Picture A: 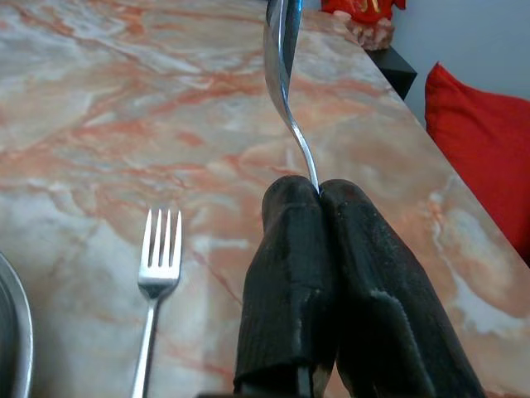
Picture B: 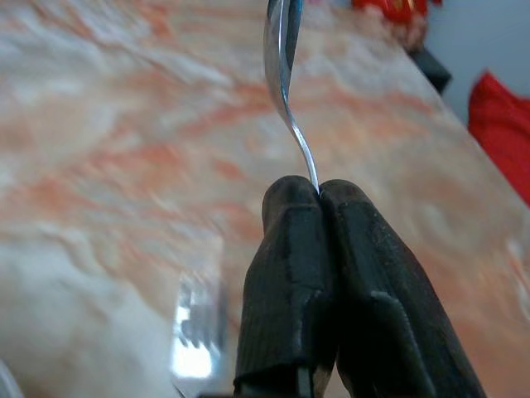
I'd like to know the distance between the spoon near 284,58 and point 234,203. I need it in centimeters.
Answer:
14.0 centimetres
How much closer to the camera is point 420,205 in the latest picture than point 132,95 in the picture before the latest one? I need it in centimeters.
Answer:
7.0 centimetres
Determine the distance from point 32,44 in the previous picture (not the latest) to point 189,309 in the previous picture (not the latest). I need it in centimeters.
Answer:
39.1 centimetres
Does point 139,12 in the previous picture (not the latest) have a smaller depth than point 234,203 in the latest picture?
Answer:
No
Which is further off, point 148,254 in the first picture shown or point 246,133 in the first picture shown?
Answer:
Point 246,133 in the first picture shown
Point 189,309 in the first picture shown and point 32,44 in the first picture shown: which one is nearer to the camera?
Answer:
Point 189,309 in the first picture shown
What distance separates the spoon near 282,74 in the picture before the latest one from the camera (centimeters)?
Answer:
11.2 centimetres
